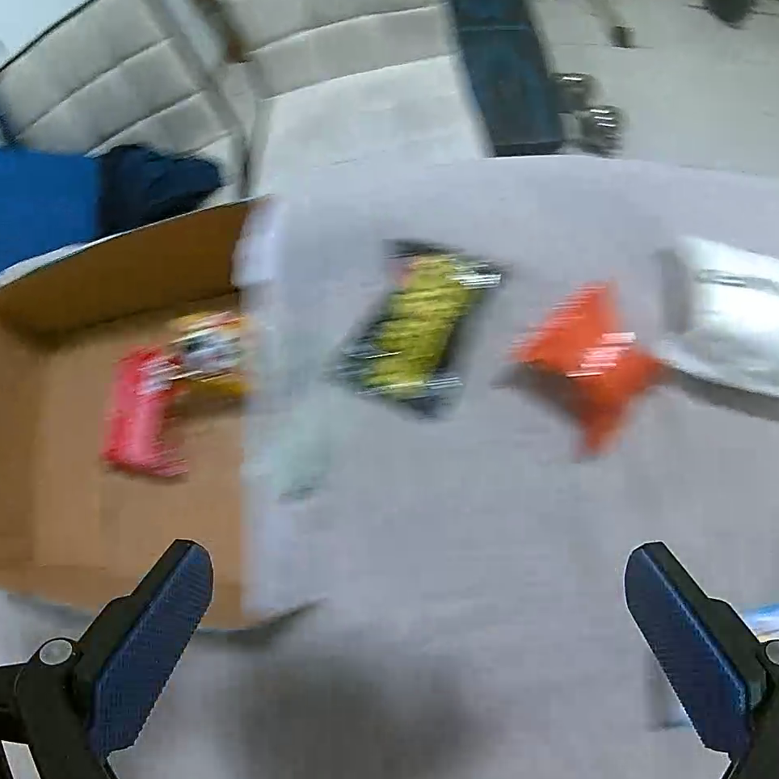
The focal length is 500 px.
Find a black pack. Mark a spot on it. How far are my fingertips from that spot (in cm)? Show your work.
Where the fingertips would meet: at (423, 538), depth ≈ 12.9 cm
Black pack: at (418, 330), depth ≈ 35.4 cm
Ahead = object depth − fingertip depth = 35.4 − 12.9 = 22.5 cm
Right of the fingertips ≈ -0.2 cm
Down from the fingertips ≈ -8.8 cm
Straight-line distance = √(ahead² + right² + down²) = √(22.5² + (-0.2)² + (-8.8)²) = 24.2 cm
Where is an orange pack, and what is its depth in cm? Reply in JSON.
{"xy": [591, 359], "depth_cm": 31.2}
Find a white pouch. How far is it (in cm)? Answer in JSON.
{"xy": [741, 322], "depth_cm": 28.8}
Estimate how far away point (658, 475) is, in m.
0.308
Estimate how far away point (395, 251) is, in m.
0.371
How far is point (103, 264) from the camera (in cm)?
32.1
